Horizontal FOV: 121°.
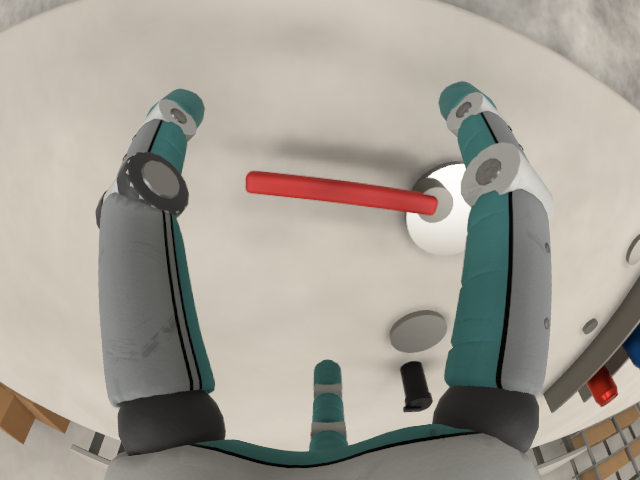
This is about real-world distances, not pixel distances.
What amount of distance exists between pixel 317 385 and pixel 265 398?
321mm

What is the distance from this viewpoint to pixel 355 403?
17.32 inches

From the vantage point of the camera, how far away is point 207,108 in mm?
207

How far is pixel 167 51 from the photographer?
180 millimetres

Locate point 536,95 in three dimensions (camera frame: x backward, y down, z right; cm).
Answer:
(-19.2, -12.3, 18.4)

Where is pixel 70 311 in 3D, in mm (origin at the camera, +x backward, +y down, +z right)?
(-341, 108, -376)

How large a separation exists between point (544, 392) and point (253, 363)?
625 mm

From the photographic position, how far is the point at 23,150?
0.209m

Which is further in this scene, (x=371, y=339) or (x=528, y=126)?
(x=371, y=339)

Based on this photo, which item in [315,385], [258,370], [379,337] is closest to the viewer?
[315,385]

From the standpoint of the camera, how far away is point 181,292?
0.050 meters

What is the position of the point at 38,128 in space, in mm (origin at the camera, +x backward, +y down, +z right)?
(-199, -113, -286)

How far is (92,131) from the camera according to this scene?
20.9cm

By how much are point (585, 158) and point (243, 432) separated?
711mm

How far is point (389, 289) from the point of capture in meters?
0.303

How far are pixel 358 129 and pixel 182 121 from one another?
16.1 cm

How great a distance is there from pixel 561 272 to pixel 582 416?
3.266 feet

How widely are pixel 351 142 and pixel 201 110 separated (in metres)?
0.145

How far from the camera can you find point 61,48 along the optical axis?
162 mm

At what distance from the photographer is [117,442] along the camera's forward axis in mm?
2496

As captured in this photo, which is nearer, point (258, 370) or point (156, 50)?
point (156, 50)

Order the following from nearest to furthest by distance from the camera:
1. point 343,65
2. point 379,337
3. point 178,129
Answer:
point 178,129
point 343,65
point 379,337
